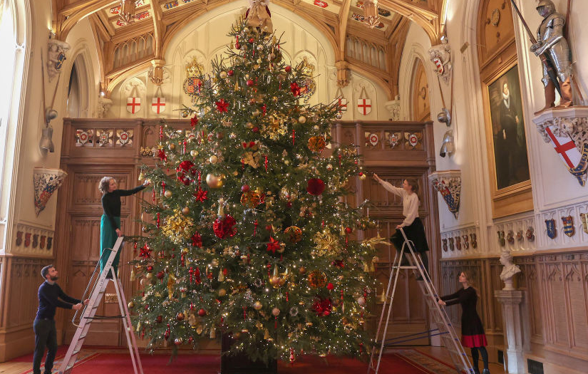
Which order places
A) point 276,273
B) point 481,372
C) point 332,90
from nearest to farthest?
point 276,273, point 481,372, point 332,90

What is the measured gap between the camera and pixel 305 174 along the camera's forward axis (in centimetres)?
576

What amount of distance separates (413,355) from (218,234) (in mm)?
4458

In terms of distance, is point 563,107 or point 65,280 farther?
point 65,280

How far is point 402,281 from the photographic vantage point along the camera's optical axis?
30.8ft

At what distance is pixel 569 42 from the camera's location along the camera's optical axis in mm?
5535

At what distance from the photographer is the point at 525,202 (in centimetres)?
683

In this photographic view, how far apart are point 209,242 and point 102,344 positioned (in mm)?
4353

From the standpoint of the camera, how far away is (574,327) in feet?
18.1

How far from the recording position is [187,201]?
19.0 ft

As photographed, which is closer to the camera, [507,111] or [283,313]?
[283,313]

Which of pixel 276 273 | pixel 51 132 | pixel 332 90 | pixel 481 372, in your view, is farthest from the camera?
pixel 332 90

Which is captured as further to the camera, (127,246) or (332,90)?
(332,90)

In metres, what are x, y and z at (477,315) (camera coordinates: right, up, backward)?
(2.27, -1.60, -6.12)

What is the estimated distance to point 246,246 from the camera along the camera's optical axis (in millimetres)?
5375

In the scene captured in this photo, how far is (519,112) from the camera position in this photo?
7.04m

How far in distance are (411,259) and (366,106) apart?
21.2 ft

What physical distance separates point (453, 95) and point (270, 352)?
5.80m

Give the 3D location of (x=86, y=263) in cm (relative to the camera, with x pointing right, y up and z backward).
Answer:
(-392, -144, -891)

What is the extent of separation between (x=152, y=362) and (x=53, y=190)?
11.3ft

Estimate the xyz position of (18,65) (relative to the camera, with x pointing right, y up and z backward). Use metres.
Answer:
(-4.47, 1.98, -7.58)

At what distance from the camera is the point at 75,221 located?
907 centimetres

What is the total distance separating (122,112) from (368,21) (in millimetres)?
6780
